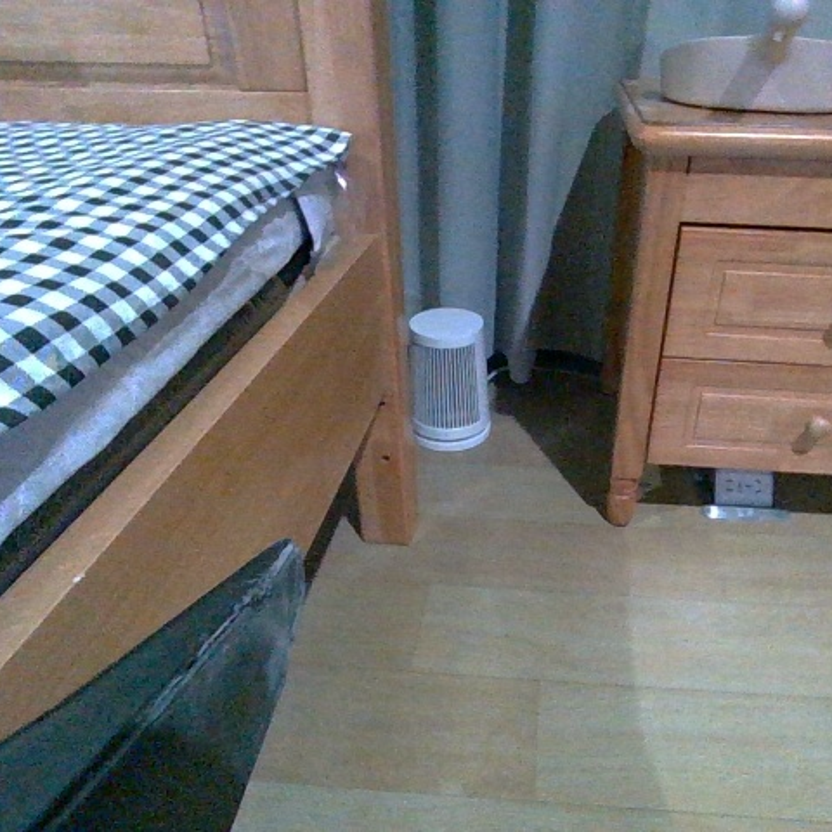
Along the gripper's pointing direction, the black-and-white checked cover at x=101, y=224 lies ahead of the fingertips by 24.7 cm.
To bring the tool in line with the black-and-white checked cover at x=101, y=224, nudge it left.
